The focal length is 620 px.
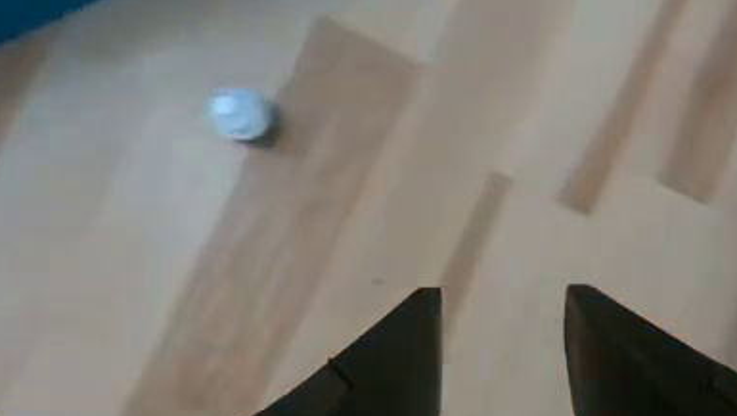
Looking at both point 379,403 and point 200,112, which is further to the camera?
point 200,112

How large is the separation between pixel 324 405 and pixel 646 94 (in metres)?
0.227

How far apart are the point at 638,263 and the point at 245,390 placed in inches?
6.60

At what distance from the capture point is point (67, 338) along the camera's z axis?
0.259 metres

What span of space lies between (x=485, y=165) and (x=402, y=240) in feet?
0.148

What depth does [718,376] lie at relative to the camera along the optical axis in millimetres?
65

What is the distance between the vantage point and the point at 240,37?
0.841ft

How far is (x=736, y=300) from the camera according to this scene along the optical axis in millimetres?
243

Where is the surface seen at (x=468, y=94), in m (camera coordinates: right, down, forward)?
(0.041, -0.046, 0.251)

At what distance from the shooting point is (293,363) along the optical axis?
25.4 centimetres

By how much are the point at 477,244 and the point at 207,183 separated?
0.110 metres

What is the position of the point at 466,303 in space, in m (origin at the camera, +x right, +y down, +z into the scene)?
(0.040, 0.039, 0.250)

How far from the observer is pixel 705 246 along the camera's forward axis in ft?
0.800

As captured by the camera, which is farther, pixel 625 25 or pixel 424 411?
pixel 625 25

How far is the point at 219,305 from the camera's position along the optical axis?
25.6 cm

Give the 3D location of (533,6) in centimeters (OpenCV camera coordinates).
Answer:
(6.8, -8.3, 25.0)

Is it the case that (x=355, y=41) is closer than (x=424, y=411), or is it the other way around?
(x=424, y=411)

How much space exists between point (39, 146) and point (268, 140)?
0.089 meters

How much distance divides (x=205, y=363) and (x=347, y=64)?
132mm

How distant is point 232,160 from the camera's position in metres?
0.256

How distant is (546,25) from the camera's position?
249 mm
